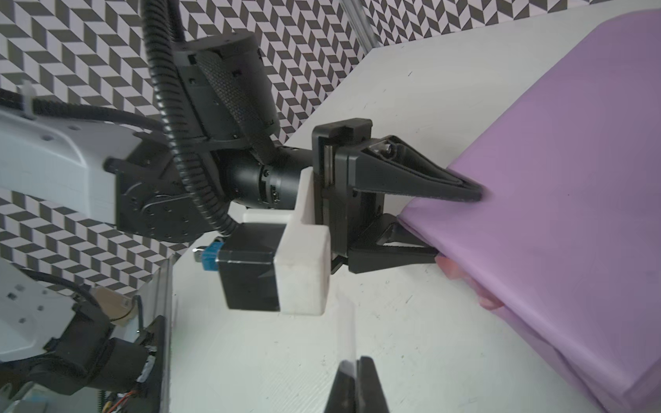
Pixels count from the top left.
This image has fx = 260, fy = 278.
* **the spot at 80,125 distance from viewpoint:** 7.2 inches
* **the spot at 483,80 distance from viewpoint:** 14.2 inches
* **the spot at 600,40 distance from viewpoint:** 7.2 inches
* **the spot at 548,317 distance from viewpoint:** 4.2 inches
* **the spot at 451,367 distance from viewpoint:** 7.2 inches
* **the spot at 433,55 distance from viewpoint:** 19.3 inches
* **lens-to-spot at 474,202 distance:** 6.2 inches
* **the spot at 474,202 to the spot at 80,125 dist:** 10.4 inches
